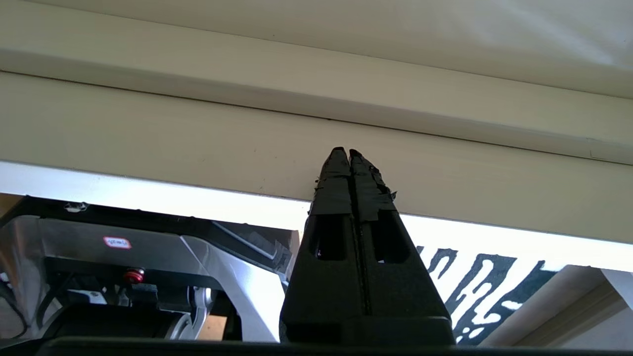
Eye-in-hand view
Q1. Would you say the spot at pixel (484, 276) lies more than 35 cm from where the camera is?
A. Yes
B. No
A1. A.

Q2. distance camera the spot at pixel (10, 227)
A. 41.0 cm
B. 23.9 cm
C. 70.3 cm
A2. A.

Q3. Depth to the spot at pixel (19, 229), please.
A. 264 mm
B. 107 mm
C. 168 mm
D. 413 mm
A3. D.

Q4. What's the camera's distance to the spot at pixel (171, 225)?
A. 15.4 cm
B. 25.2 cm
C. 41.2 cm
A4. C.

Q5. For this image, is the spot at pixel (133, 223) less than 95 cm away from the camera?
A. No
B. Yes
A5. B.

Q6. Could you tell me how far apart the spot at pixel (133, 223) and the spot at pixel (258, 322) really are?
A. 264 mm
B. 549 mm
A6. A.

